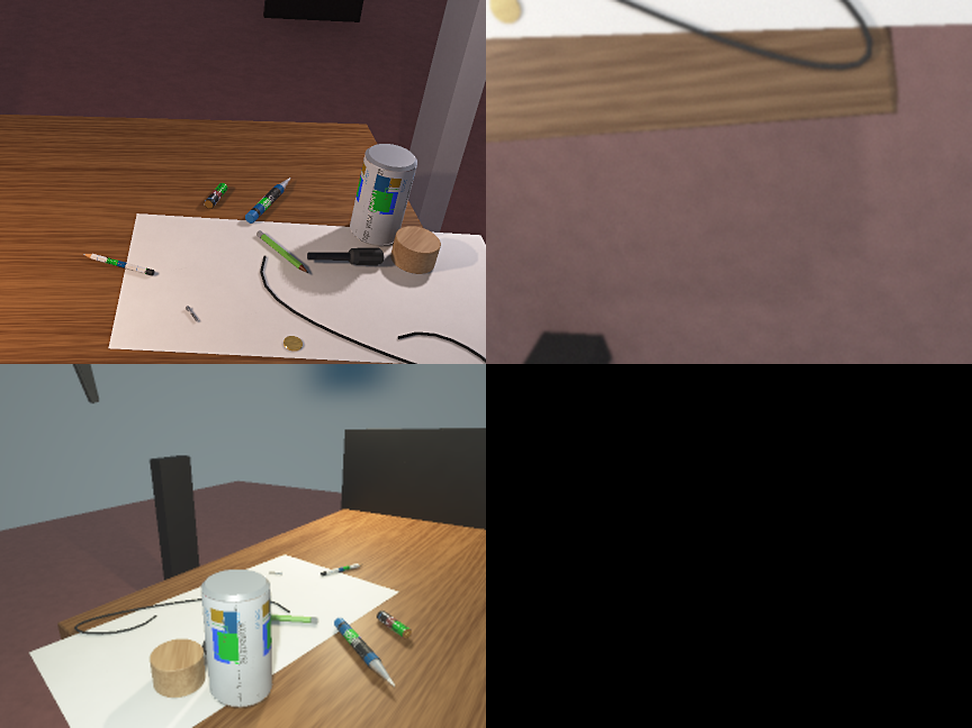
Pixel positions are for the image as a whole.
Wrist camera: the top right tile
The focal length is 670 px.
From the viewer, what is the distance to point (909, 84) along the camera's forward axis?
4.108 ft

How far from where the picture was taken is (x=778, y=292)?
164.5 cm

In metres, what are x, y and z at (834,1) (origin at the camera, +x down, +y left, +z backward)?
(-0.095, -0.055, -0.345)

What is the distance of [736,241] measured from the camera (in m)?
1.585

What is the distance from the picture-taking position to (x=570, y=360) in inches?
72.61

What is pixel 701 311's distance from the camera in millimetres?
1754

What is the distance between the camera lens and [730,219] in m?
1.551

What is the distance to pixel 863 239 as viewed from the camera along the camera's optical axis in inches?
58.59

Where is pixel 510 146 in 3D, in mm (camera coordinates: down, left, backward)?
(-86, 527, -1594)

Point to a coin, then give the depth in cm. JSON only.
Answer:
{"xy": [505, 8], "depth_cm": 39.4}

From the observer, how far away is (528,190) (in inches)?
65.45
